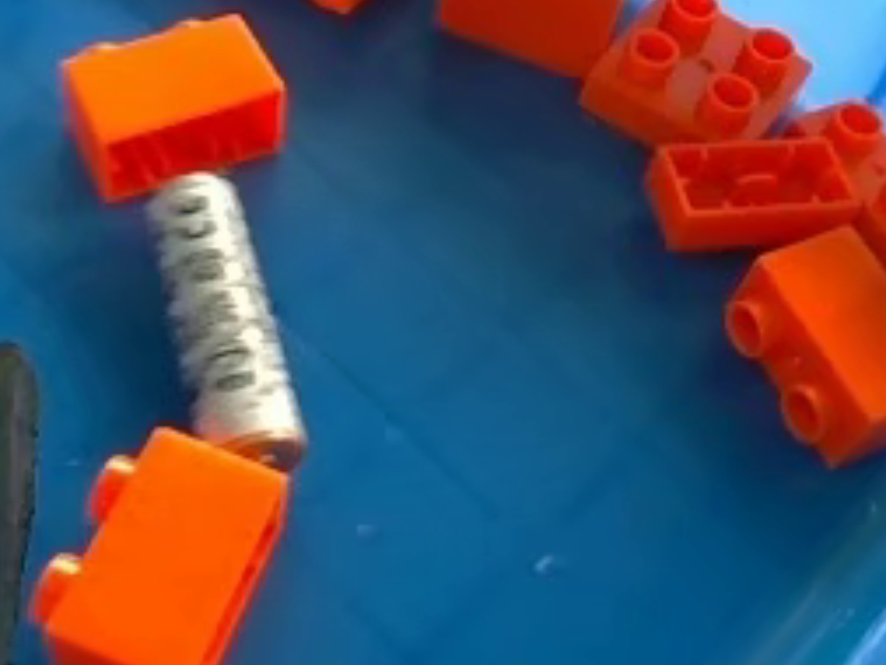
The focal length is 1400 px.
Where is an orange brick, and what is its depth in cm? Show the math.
Pixel: (141, 614)
Edge pixels: (93, 539), (242, 608)
Span in pixels = √((242 − 93)² + (608 − 539)²) = 164 px
Actual span ≈ 2.0 cm
Depth = focal length × actual span ÷ span in pixels = 1400 × 2.0 ÷ 164 = 17.1 cm
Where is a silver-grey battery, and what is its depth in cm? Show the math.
Pixel: (218, 299)
Edge pixels: (178, 338), (269, 315)
Span in pixels = √((269 − 178)² + (338 − 315)²) = 94 px
Actual span ≈ 1.3 cm
Depth = focal length × actual span ÷ span in pixels = 1400 × 1.3 ÷ 94 = 19.4 cm
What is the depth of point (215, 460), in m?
0.175
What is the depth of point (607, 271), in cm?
21.8
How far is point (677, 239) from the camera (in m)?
0.218
